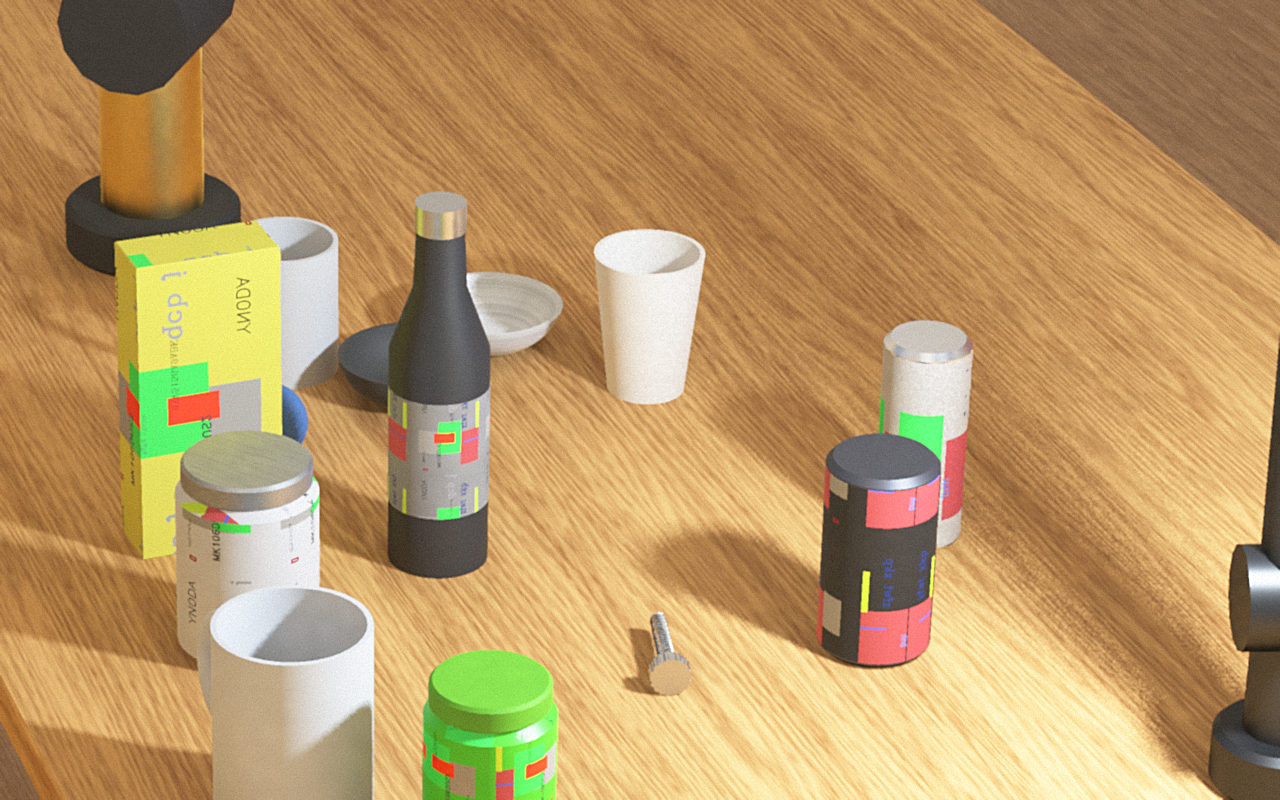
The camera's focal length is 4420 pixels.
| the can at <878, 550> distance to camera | 2.50 metres |
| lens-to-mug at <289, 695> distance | 2.31 metres |
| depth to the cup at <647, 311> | 2.80 metres |
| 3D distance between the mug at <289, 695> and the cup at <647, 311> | 0.57 metres |
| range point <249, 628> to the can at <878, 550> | 0.37 metres |
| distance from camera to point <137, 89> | 2.92 metres |
